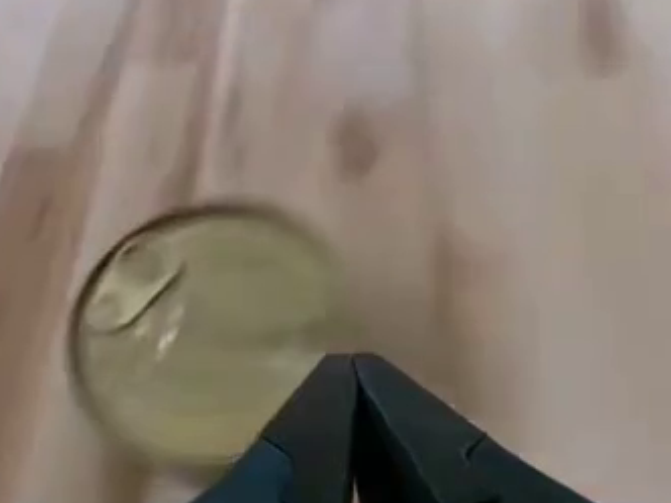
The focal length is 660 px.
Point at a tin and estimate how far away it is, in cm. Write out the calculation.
Location: (203, 326)
Edges: (107, 435), (285, 218)
Size in the image = √((285 - 107)² + (435 - 218)²) = 281 px
Physical size ≈ 10.1 cm
Distance = focal length × physical size / size in the image = 660 × 10.1 / 281 = 23.7 cm
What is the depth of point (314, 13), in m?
0.314
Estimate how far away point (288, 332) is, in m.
0.227
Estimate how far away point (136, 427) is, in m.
0.215
